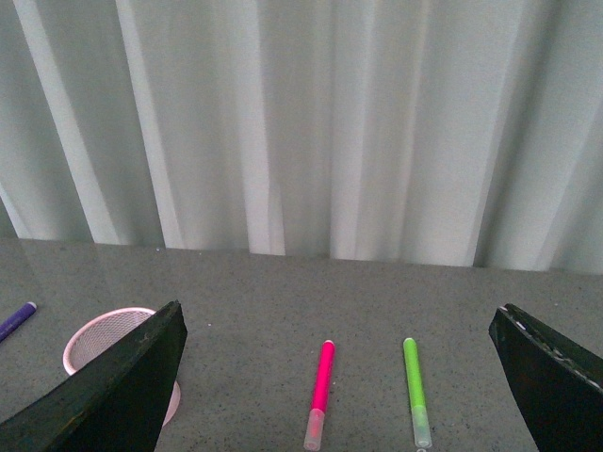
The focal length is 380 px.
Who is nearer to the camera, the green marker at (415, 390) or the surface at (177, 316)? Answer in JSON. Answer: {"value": "surface at (177, 316)"}
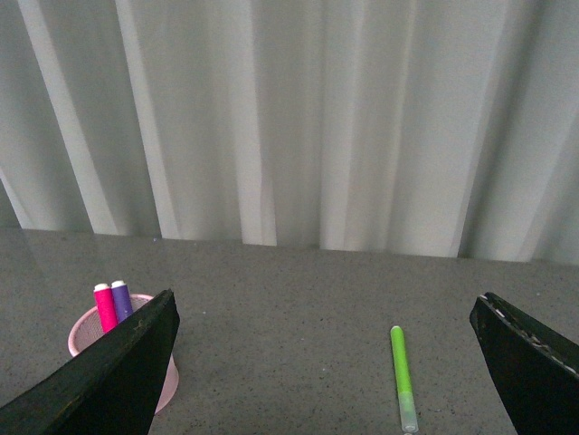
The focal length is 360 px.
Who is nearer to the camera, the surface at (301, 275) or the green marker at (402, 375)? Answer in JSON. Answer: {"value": "green marker at (402, 375)"}
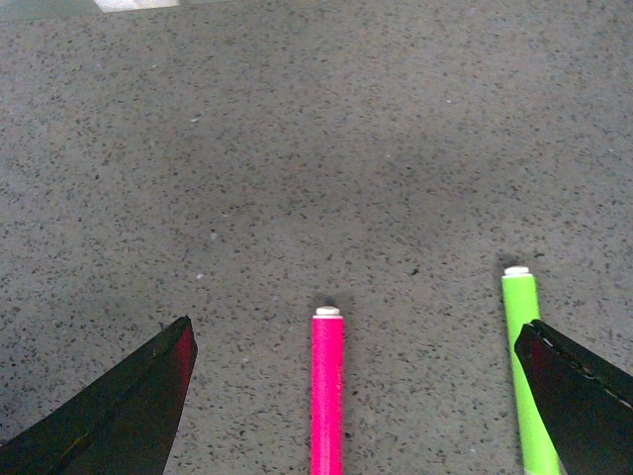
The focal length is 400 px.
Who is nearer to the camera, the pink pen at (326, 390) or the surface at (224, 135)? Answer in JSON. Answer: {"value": "pink pen at (326, 390)"}
